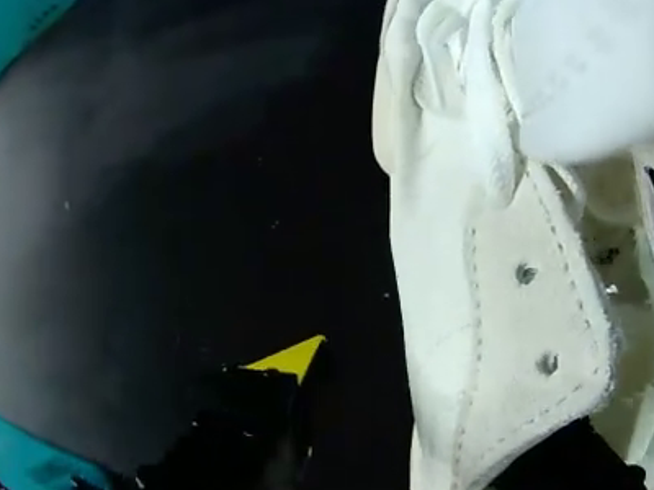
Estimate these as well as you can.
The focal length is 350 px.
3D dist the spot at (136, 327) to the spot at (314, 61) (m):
0.18
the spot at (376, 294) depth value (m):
0.15
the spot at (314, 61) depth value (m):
0.16
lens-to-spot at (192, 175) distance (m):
0.17
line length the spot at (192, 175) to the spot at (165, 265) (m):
0.05
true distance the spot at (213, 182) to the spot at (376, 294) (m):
0.10
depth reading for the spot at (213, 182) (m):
0.17
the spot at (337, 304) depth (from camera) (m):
0.16
